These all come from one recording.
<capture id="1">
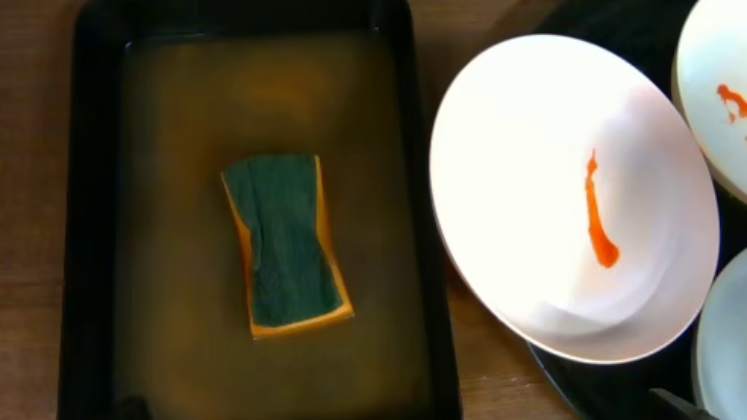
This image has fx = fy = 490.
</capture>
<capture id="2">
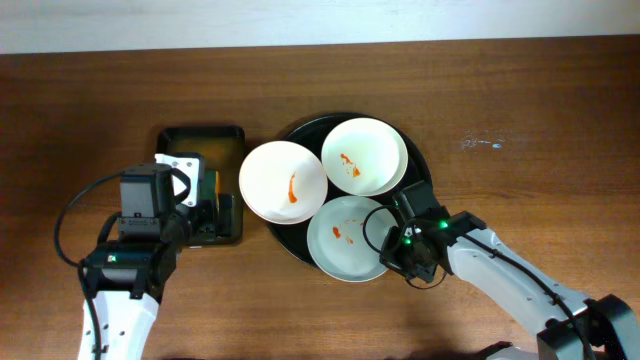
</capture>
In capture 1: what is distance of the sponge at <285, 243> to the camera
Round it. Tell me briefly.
It's 0.26 m away.
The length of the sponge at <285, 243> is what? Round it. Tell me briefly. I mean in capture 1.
Roughly 0.10 m at its longest.
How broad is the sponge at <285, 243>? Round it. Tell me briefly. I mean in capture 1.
It's about 0.05 m across.
